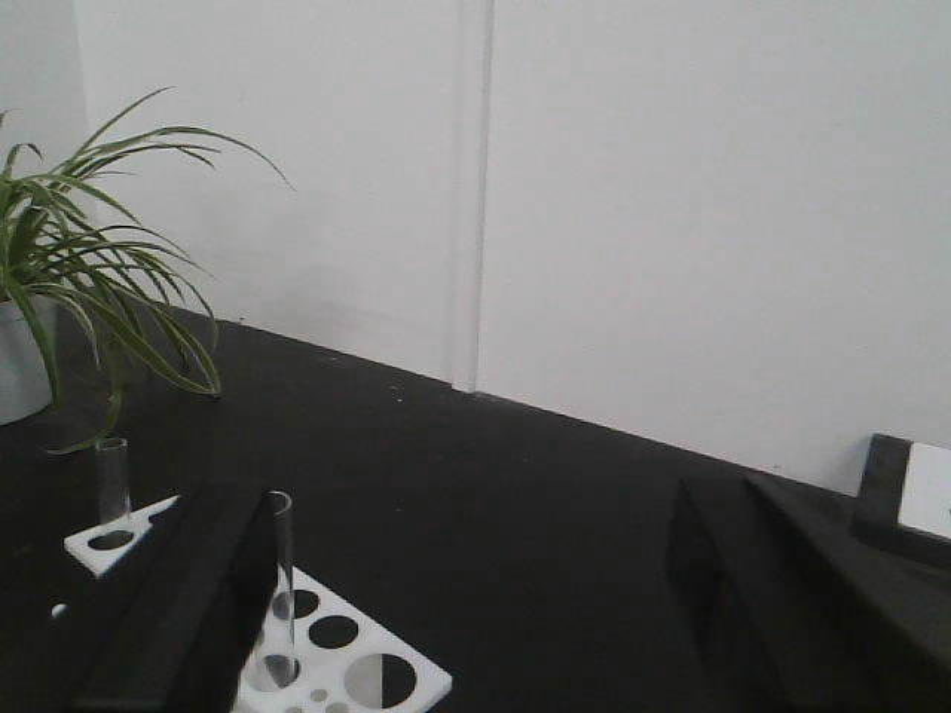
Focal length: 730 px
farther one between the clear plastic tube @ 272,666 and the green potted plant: the green potted plant
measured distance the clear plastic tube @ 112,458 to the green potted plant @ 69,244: 406 mm
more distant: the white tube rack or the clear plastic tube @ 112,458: the clear plastic tube
